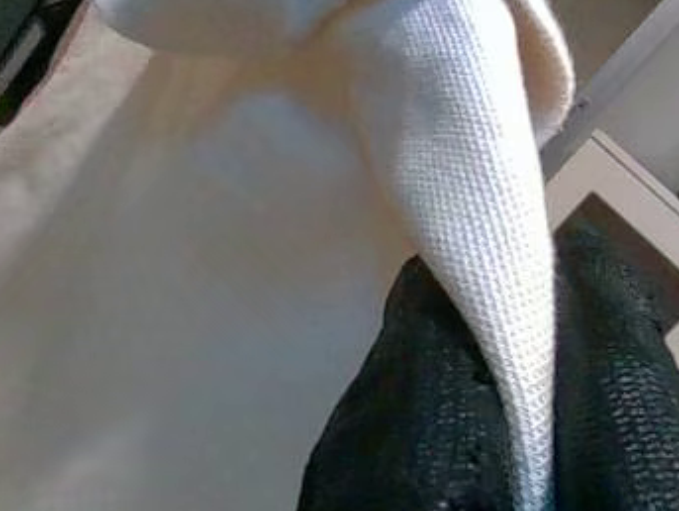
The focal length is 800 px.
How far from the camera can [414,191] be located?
0.236ft

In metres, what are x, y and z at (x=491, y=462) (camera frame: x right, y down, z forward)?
(0.011, 0.015, 0.059)

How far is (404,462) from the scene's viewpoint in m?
0.059

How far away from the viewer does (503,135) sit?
0.070m

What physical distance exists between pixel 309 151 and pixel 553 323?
0.058 meters

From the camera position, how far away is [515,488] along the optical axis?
0.063m

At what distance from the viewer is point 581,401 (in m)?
0.064

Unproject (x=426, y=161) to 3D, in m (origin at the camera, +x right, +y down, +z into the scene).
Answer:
(0.008, -0.009, 0.072)

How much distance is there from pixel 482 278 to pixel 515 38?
29mm

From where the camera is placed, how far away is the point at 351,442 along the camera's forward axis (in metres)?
0.064

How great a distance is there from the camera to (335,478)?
0.063 metres

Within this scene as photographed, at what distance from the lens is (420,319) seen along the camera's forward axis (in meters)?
0.069

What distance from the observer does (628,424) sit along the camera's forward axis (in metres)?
0.060

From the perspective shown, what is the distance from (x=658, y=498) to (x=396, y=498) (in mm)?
19

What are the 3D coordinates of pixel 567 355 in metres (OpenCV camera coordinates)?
(0.020, 0.009, 0.067)

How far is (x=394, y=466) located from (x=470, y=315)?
15 millimetres
